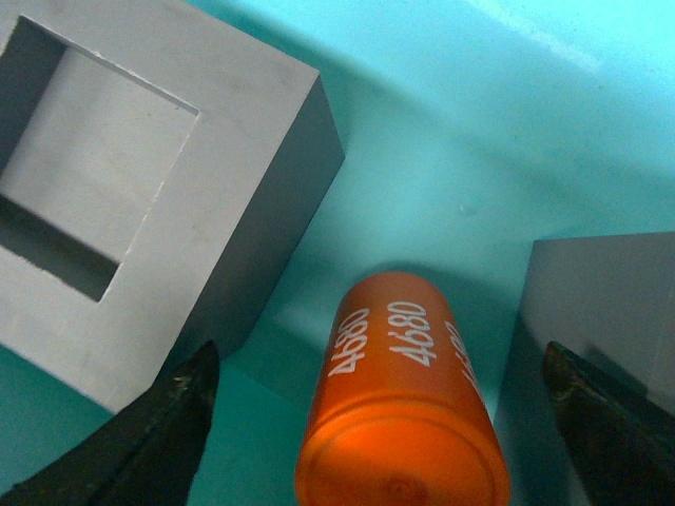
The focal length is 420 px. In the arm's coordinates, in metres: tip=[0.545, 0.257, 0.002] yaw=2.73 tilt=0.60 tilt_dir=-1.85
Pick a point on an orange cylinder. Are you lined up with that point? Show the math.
Orange cylinder: at (406, 405)
Where the gripper would land if lowered vertically: (371, 352)
Error right in the image ≈ 0.006 m
Error up in the image ≈ -0.007 m
Image right, in the arm's axes = (cos(yaw), sin(yaw)) = (cos(2.73), sin(2.73)) = (-0.916, 0.400)
Image up, in the arm's axes = (-sin(yaw), cos(yaw)) = (-0.400, -0.916)
Move = error right × image right + error up × image up = 0.006 × (-0.916, 0.400) + (-0.007) × (-0.400, -0.916) = (-0.003, 0.009) m
New position = tip + move = (0.545, 0.257) + (-0.003, 0.009) = (0.542, 0.266) m
Length of the move = √((-0.003)² + 0.009²) = 0.009 m
Lined up (within 0.02 m)? 0.009 < 0.02, so yes
